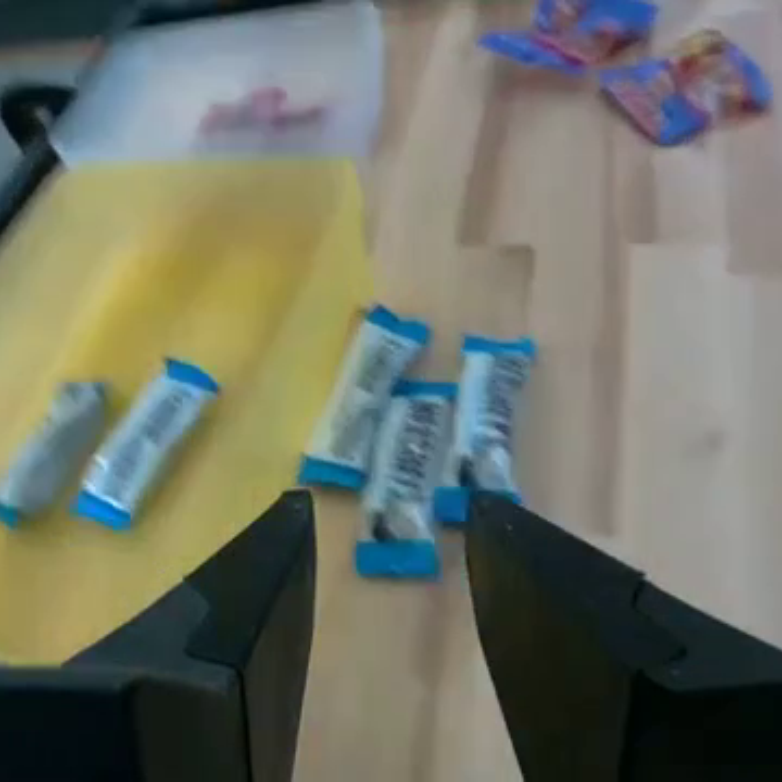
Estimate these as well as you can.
If I want the jaws centered on the blue candy packet at pixel column 696, row 87 vertically in the wrist view, how far up or down do I go?
Roughly 8.5cm up.
How far left or right of the fingertips is the blue candy packet at pixel column 696, row 87?
It's 19.6cm right.
To grab the yellow tray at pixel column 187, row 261, do I steer left or right?
Going by the photo, left.
How far should I advance the hand so its fingertips are level with the yellow tray?
I'd say 33.1cm.
How much more must the gripper move forward for its fingers to be level with the blue candy packet at pixel column 696, row 87?
About 33.2cm along the axis.
